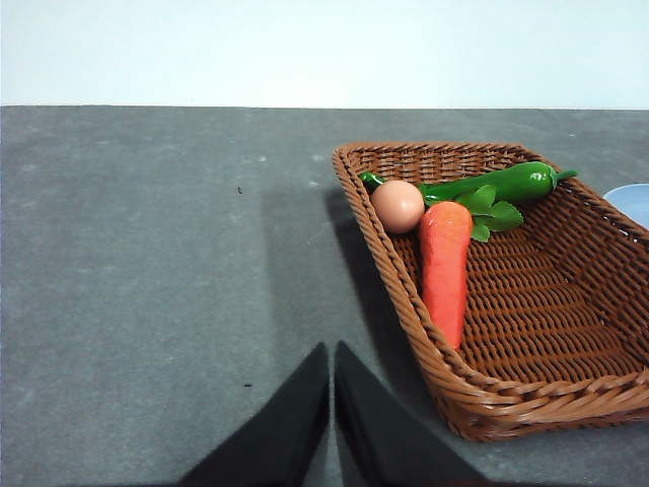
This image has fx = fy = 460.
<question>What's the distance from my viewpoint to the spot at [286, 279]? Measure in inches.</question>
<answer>13.7</answer>
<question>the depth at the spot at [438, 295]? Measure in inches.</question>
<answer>11.2</answer>
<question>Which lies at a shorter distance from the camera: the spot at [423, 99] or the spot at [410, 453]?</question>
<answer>spot at [410, 453]</answer>
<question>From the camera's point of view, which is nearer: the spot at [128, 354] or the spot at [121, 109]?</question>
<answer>spot at [128, 354]</answer>
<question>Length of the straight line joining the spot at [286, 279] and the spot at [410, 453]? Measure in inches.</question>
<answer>11.0</answer>
